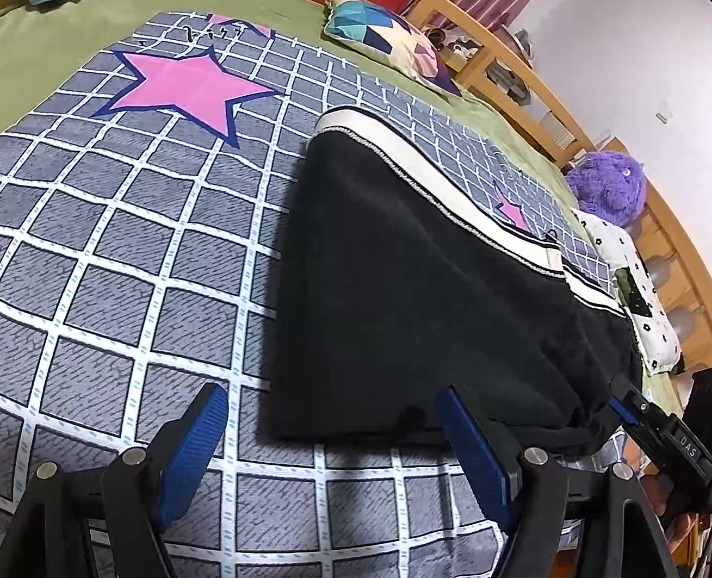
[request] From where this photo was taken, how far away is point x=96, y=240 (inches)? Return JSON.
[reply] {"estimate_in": 5.1}
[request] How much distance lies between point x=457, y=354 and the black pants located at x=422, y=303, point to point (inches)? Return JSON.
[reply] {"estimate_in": 1.4}
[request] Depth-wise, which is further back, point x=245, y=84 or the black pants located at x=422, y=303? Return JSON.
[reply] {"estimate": "point x=245, y=84"}
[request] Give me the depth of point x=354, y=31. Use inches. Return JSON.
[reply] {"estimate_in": 22.0}
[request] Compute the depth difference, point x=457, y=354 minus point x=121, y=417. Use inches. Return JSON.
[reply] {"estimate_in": 3.4}
